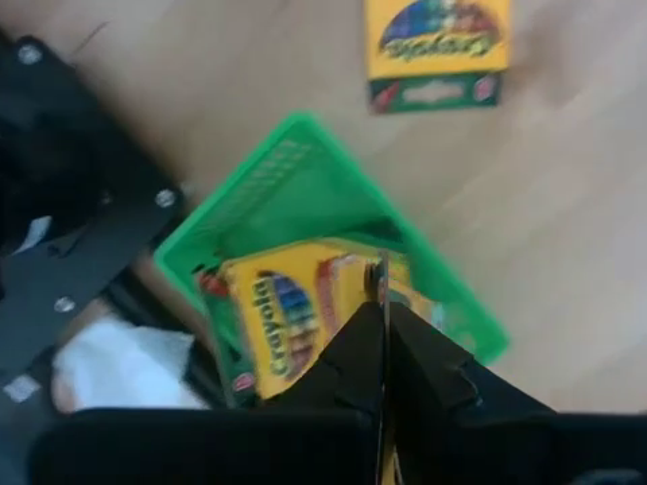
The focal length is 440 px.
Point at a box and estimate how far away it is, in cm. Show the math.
Position in the image: (437, 39)
Edges: (367, 56), (508, 56)
Size in the image = 508 - 367 = 141 px
Real size: about 7.2 cm
Distance from the camera = focal length * real size / size in the image = 440 * 7.2 / 141 = 22.5 cm
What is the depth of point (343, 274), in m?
0.21
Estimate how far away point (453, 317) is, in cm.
22.5
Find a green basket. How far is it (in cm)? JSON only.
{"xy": [299, 196], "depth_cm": 26.3}
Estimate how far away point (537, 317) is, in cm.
26.7
